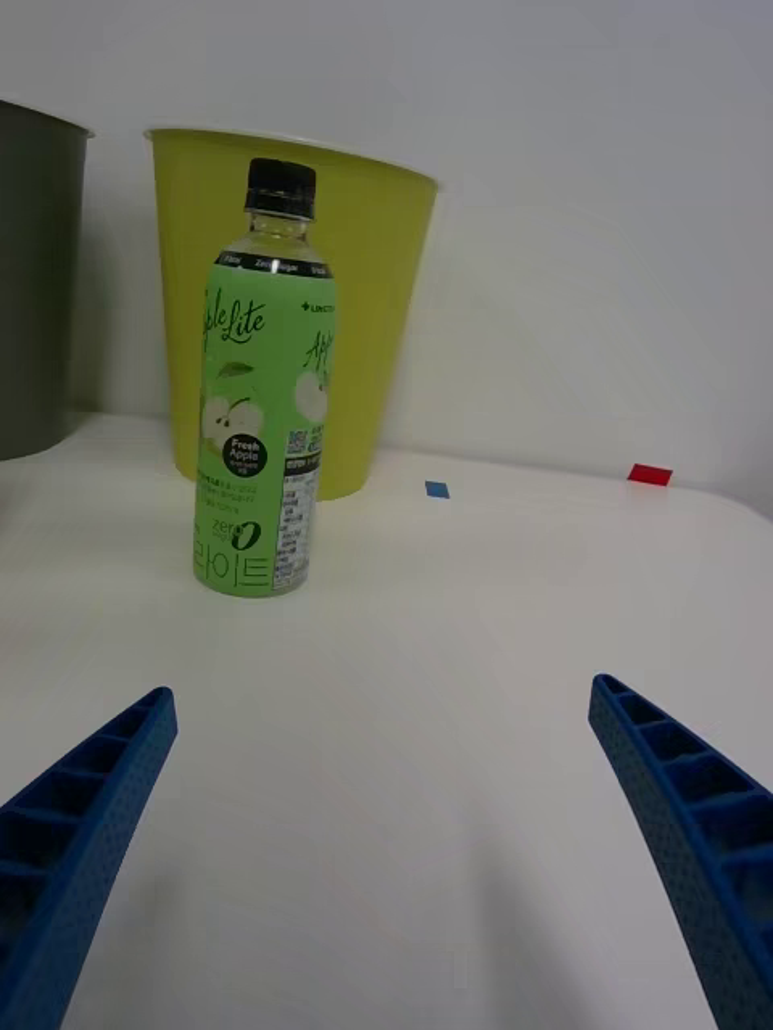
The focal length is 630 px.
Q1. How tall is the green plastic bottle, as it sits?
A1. 0.203 m.

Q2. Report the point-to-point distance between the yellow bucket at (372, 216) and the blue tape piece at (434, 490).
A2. 0.229 m.

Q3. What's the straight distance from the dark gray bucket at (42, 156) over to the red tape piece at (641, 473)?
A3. 0.592 m.

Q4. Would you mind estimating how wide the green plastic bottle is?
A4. 0.060 m.

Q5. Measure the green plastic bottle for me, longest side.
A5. 0.207 m.

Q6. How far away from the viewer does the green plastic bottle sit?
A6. 0.278 m.

